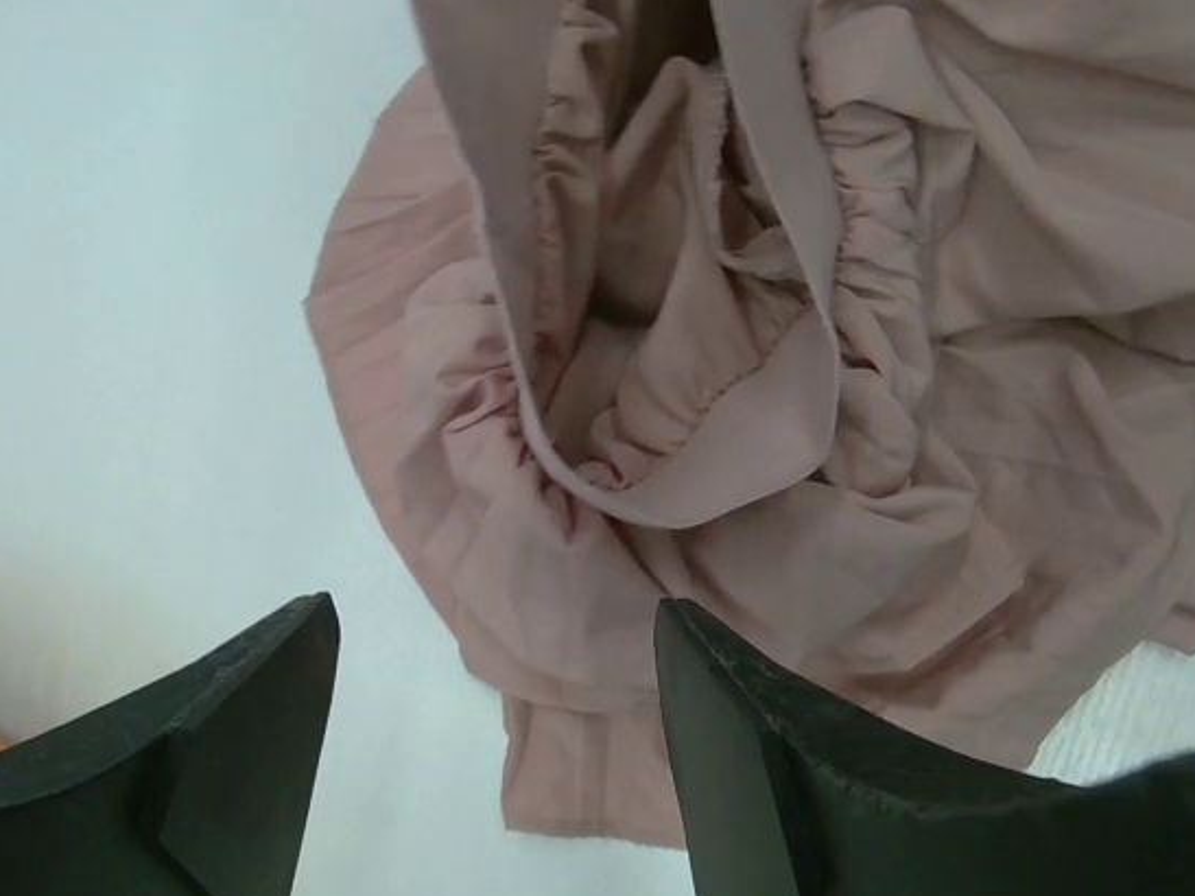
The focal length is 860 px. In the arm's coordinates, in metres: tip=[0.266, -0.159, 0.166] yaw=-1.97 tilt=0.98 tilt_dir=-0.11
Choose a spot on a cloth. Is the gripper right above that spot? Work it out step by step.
Cloth: pixel (805, 326)
Spot straight below the gripper: (626, 589)
Error right in the picture ≈ 0.045 m
Error up in the picture ≈ 0.065 m
Picture right, in the arm's axes = (cos(yaw), sin(yaw)) = (cos(-1.97), sin(-1.97)) = (-0.389, -0.921)
Picture up, in the arm's axes = (-sin(yaw), cos(yaw)) = (0.921, -0.389)
Move = error right × picture right + error up × picture up = 0.045 × (-0.389, -0.921) + 0.065 × (0.921, -0.389) = (0.042, -0.067) m
Target = tip + move = (0.266, -0.159) + (0.042, -0.067) = (0.308, -0.226) m
Distance to move = √(0.042² + (-0.067)²) = 0.079 m
Lined up (within 0.02 m)? 0.079 ≥ 0.02, so no
